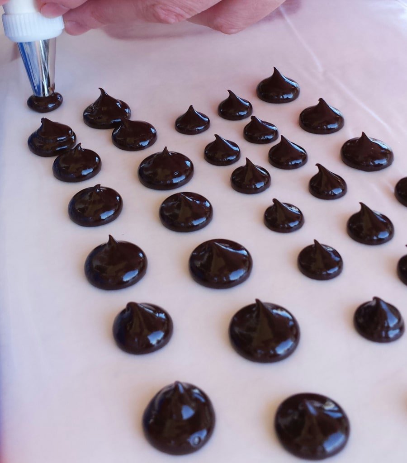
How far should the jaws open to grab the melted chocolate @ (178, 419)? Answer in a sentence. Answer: Width-wise, the melted chocolate @ (178, 419) comes in at 2.5 cm.
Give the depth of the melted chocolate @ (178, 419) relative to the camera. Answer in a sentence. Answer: The melted chocolate @ (178, 419) appears at a camera distance of 27.5 cm.
